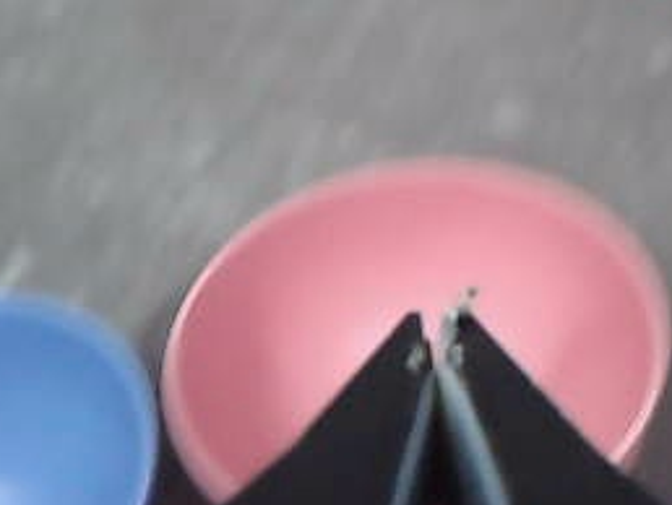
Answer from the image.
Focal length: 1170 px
Q: How much distance separates the camera from the spot at [32, 217]? (in m)
A: 0.521
Q: How much distance separates the camera from the spot at [472, 160]? (in m)
A: 0.520
Q: How much distance separates the camera from the spot at [32, 251]? (in m)
A: 0.506
Q: How much distance separates the camera from the spot at [170, 87]? (in m)
A: 0.583
Q: How much distance separates the camera from the spot at [548, 472]? (in m)
A: 0.093
Q: How much distance separates the camera from the spot at [326, 170]? (in m)
A: 0.526
